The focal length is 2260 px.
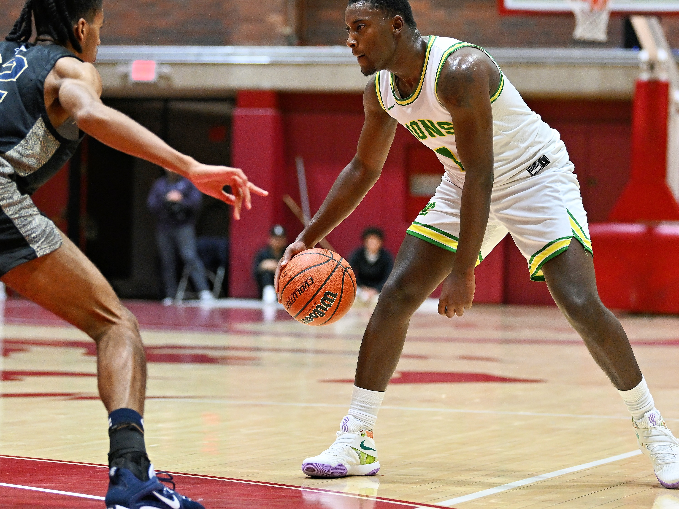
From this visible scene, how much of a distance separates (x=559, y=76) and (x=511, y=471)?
76.7 feet

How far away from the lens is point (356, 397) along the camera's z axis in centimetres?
840

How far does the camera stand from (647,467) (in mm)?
8578

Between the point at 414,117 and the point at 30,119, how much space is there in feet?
6.02

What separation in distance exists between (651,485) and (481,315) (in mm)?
20486

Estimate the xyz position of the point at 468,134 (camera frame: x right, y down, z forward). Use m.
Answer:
(0.44, -0.41, 7.73)

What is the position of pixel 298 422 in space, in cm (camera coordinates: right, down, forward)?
(-19, 78, 1048)

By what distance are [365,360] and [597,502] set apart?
1.42m

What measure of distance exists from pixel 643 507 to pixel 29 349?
35.0ft

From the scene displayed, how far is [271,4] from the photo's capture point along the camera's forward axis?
106 ft

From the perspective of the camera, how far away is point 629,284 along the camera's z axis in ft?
91.3

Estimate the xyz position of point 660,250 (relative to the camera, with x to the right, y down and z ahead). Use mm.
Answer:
(3896, -53, 27551)

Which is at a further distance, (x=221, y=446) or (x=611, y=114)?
(x=611, y=114)

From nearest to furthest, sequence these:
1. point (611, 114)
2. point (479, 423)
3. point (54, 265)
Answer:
point (54, 265), point (479, 423), point (611, 114)

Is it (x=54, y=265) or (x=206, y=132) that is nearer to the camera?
(x=54, y=265)

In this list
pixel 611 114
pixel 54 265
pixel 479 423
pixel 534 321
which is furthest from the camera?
pixel 611 114

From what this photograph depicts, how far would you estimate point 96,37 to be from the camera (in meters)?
7.27

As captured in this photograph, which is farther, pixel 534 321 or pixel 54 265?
pixel 534 321

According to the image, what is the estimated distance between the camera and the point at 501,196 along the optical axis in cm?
833

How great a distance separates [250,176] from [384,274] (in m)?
3.73

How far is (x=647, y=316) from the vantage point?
92.6 feet

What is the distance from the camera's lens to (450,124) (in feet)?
26.5

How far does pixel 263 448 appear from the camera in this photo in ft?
29.8
